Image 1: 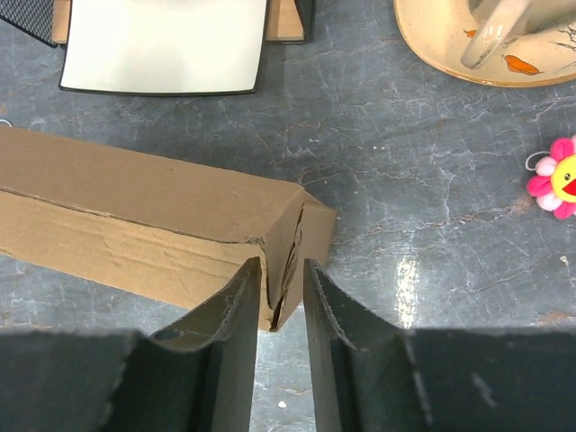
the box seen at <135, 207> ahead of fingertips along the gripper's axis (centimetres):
2.1
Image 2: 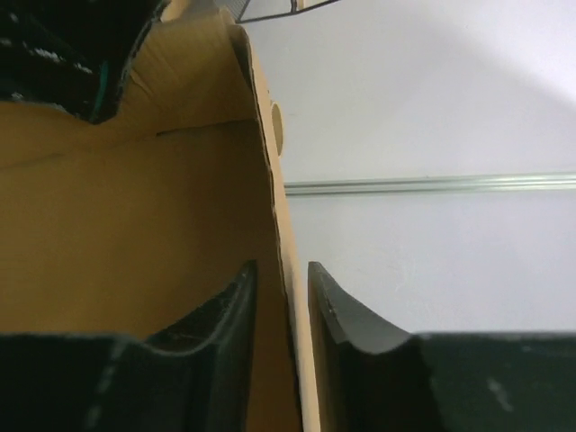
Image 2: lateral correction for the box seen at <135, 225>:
left
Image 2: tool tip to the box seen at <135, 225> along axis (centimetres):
3.9
